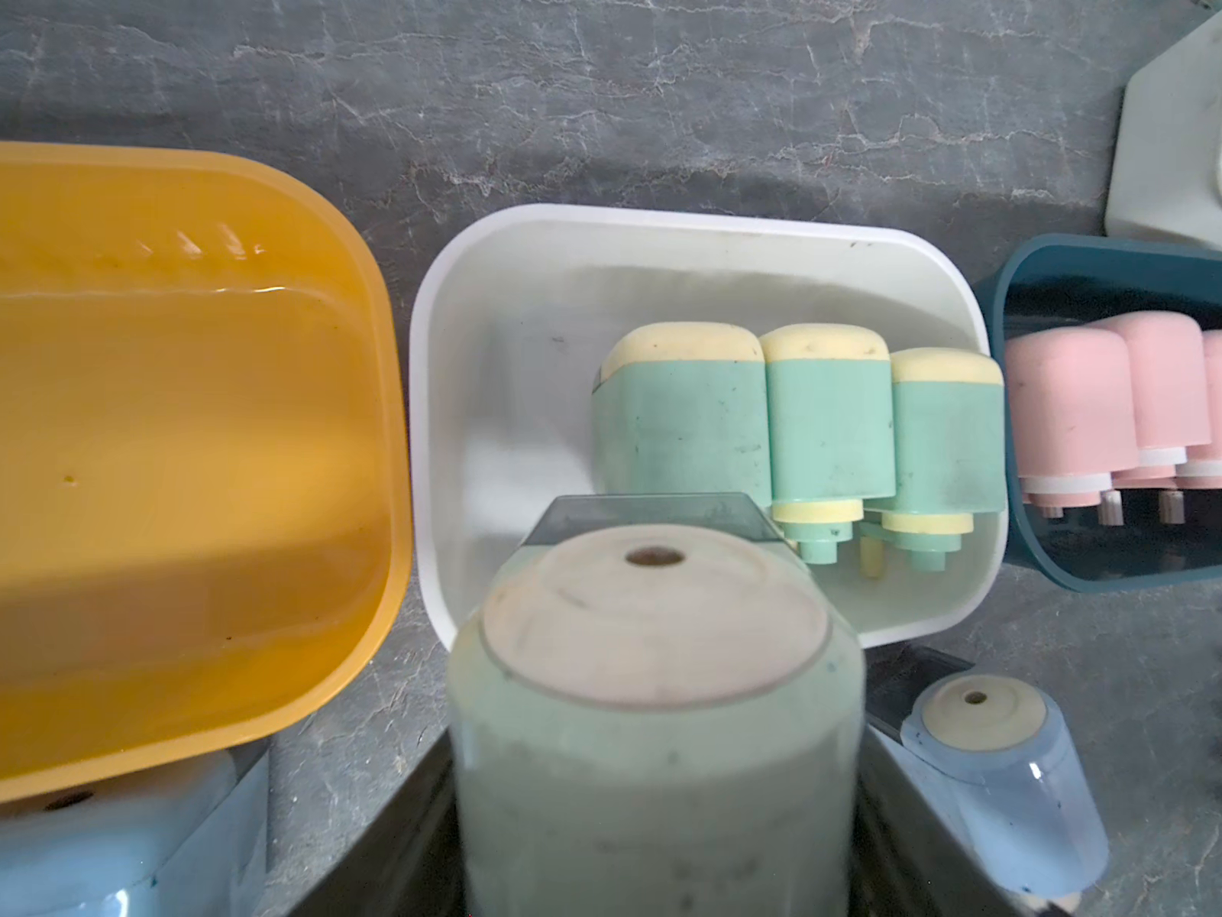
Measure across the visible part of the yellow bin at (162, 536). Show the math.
Real size ≈ 16.3 cm
Edge pixels: (160, 150), (160, 763)
Size in pixels = 763 − 150 = 613 px
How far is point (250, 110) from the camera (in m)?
0.217
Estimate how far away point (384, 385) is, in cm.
16.2
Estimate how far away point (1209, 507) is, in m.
0.318
